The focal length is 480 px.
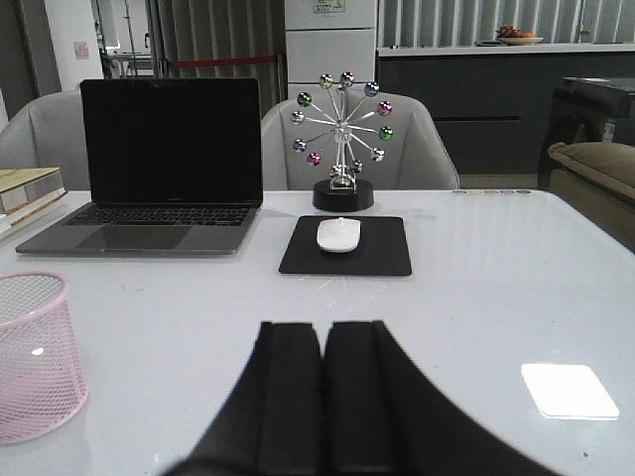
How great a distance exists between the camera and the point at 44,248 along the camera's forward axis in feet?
2.184

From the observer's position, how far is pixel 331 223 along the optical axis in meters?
0.652

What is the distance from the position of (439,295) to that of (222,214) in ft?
1.255

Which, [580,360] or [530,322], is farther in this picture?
[530,322]

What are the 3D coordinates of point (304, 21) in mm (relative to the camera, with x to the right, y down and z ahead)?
(-84, -1006, 2381)

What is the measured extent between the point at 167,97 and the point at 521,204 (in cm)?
58.0

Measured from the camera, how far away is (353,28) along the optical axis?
92.78 inches

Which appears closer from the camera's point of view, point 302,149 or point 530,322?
point 530,322

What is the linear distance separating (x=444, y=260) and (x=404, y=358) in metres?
0.520

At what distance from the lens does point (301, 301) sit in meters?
0.522

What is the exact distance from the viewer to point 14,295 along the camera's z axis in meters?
0.388

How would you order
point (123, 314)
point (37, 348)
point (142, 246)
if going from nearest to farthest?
point (37, 348) < point (123, 314) < point (142, 246)

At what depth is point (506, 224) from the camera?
0.693 meters

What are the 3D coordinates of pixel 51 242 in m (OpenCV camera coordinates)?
(-0.379, 0.021, 0.687)

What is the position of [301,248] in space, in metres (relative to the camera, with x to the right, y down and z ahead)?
(-0.027, 0.028, 0.641)

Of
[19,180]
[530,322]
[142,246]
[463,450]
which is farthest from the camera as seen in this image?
[19,180]

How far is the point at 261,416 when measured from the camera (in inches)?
3.16

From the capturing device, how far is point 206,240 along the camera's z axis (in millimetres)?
671

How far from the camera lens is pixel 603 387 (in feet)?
1.224

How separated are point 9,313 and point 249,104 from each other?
47.7 cm

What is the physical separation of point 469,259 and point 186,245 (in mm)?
371

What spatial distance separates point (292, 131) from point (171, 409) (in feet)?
2.234

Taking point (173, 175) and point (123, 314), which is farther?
point (173, 175)
